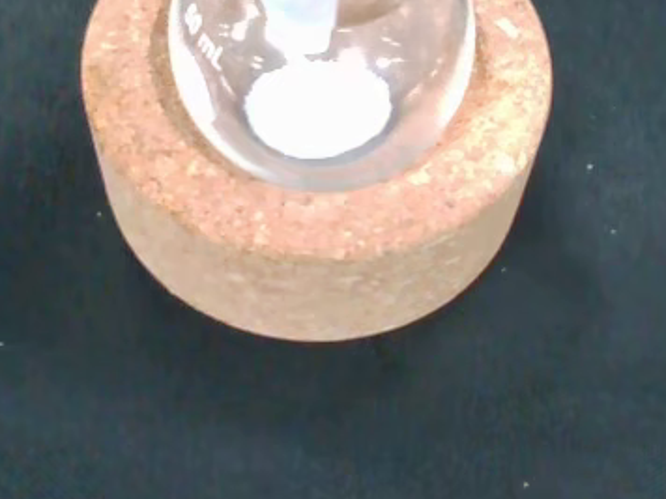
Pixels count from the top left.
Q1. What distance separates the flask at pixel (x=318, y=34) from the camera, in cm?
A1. 16.9

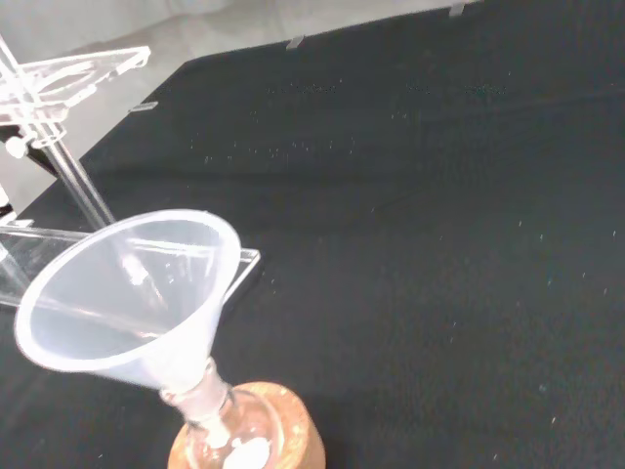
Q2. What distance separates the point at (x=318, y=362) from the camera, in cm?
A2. 38.1

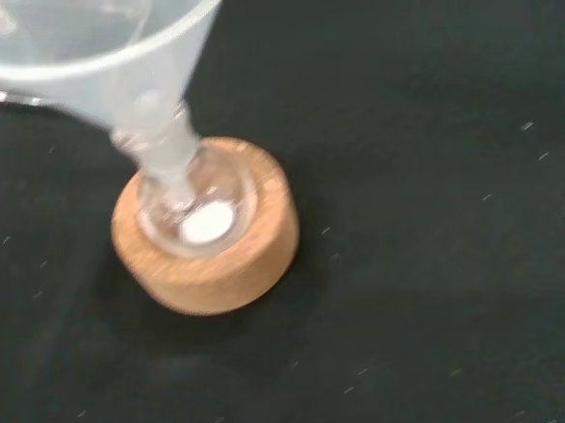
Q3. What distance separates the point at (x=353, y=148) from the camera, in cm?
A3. 29.7

